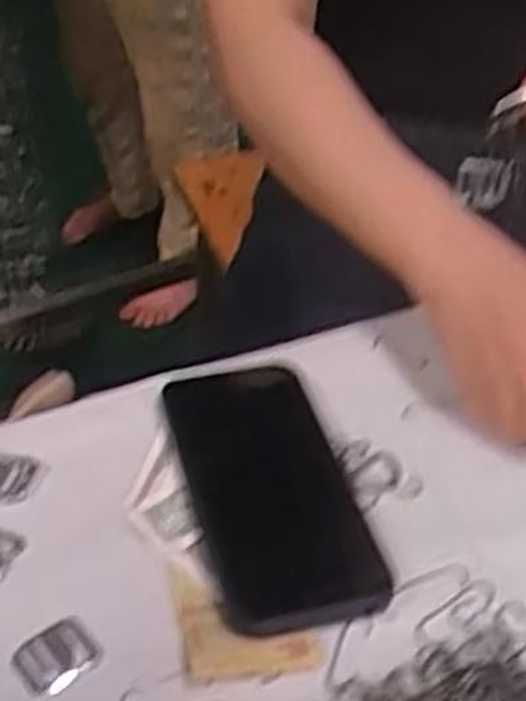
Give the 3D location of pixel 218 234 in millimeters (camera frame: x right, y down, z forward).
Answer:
(-51, -132, 1160)

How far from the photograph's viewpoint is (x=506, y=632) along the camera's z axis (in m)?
0.449

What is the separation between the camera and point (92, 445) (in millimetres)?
539

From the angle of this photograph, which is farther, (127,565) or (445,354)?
(445,354)

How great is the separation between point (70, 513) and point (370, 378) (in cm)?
19.0

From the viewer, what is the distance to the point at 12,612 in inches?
18.05

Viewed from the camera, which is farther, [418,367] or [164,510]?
[418,367]

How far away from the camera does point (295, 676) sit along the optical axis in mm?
431

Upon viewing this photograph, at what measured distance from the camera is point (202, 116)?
1.668 metres

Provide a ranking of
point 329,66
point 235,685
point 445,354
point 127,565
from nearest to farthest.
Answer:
point 235,685 < point 127,565 < point 445,354 < point 329,66

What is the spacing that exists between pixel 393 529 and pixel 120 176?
1.659 meters

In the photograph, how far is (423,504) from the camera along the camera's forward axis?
1.689ft

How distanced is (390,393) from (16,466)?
0.211 m

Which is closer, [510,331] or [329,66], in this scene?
[510,331]

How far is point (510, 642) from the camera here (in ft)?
1.457

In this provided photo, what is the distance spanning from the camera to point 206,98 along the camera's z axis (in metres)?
1.619

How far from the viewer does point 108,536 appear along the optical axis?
492 mm

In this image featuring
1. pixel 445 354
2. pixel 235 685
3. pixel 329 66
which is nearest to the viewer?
pixel 235 685

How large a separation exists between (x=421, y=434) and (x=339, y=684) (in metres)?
0.166

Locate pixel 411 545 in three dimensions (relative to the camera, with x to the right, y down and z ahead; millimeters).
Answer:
(75, 98, 497)

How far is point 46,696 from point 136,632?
47 mm

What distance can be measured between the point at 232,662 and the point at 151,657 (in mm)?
36

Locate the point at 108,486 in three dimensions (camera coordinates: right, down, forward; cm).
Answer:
(-7.9, 7.0, 51.3)
